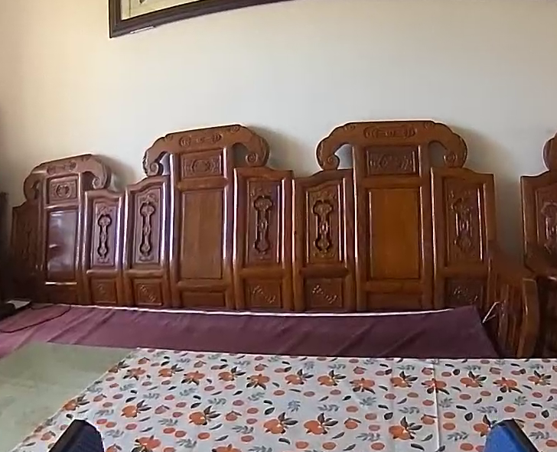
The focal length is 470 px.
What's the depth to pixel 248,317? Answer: 1.57 metres.
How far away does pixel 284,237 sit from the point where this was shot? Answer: 1.66 metres.
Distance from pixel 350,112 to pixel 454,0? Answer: 0.58 metres.
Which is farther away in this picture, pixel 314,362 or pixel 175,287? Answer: Pixel 175,287.
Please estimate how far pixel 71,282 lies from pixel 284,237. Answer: 0.98 metres.
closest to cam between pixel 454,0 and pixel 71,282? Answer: Pixel 454,0.
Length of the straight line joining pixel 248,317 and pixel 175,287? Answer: 0.36 metres.
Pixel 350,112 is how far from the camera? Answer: 1.64 metres.
